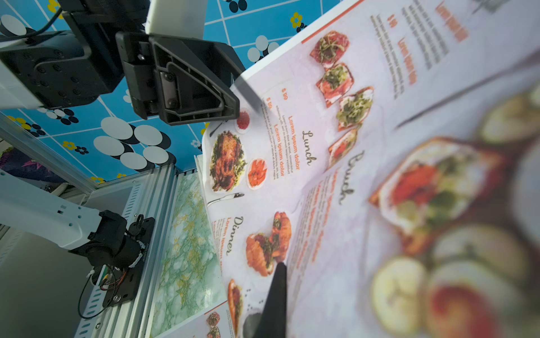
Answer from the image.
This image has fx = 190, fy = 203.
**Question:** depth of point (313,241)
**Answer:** 9.6cm.

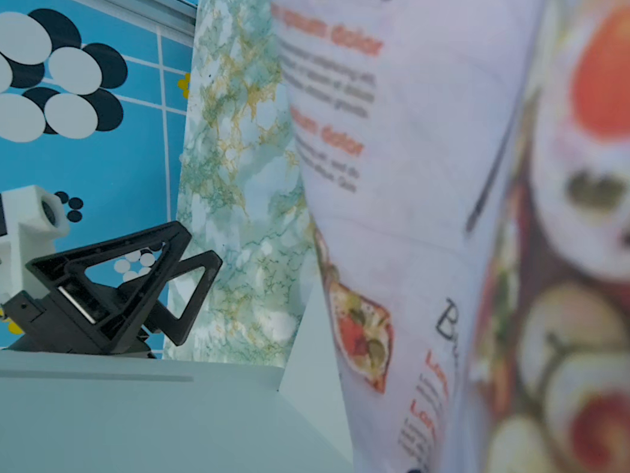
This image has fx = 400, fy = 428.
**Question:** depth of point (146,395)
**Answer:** 24.6cm.

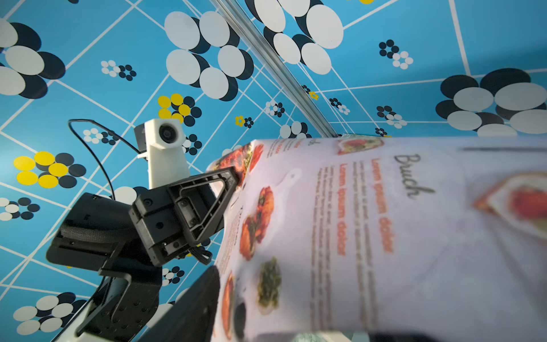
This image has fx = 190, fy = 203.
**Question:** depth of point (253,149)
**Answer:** 15.7cm.

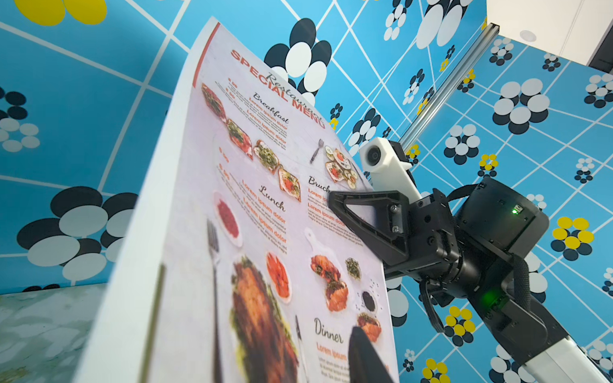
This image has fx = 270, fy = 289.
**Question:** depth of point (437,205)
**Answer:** 24.9cm.

